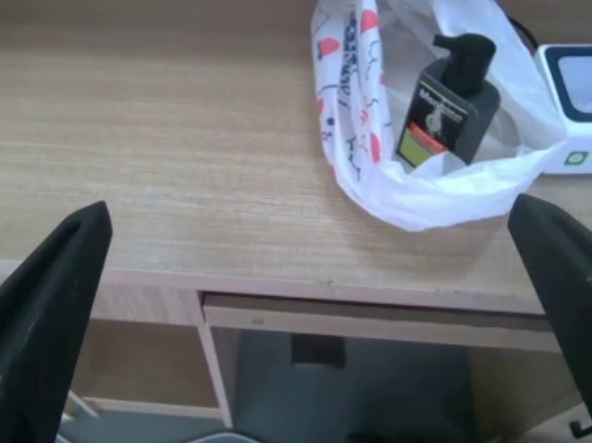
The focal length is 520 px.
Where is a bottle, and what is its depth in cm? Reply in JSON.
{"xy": [456, 100], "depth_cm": 38.7}
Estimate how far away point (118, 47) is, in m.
0.55
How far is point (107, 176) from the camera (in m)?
0.46
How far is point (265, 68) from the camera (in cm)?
53.8
